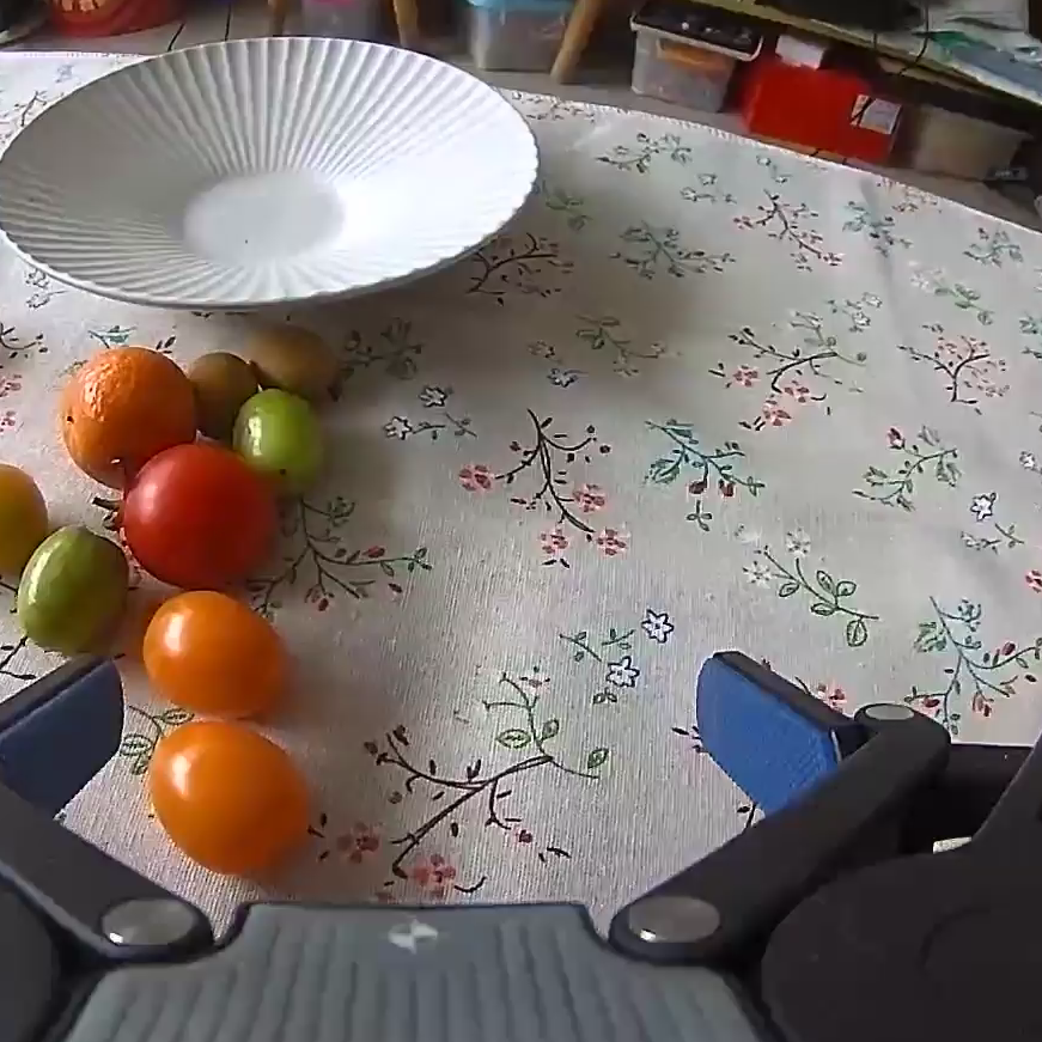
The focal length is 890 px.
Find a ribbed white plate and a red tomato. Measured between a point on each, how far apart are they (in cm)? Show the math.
Ribbed white plate: at (233, 172), depth ≈ 36.6 cm
Red tomato: at (200, 512), depth ≈ 22.1 cm
Difference across the image ≈ 13.7 cm
Depth difference = 36.6 − 22.1 = 14.5 cm
Total distance = √(difference across the image² + depth difference²) = √(13.7² + 14.5²) = 19.9 cm
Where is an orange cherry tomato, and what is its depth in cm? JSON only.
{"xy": [226, 793], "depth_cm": 17.3}
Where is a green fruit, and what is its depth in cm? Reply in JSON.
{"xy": [73, 583], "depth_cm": 21.1}
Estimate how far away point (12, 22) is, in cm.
127.4
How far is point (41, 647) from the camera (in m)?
0.220
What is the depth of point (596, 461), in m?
0.277
